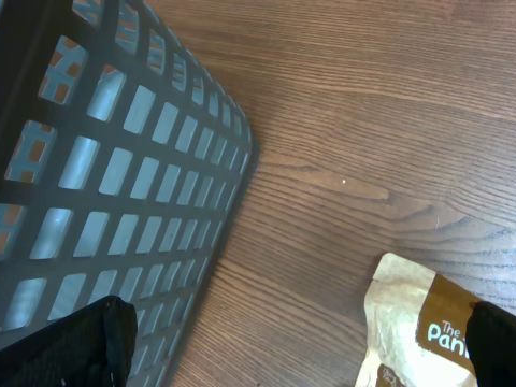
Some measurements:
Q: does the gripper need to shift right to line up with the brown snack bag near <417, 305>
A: yes
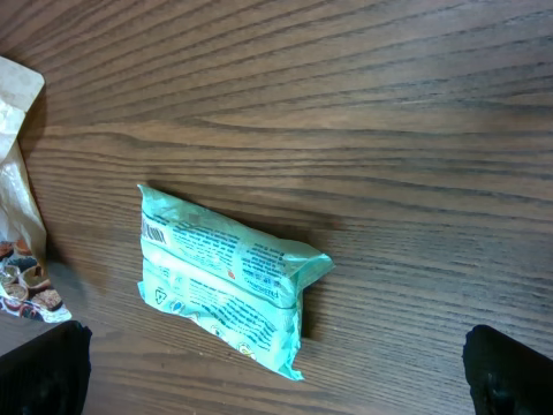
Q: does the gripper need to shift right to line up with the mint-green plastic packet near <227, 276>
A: no
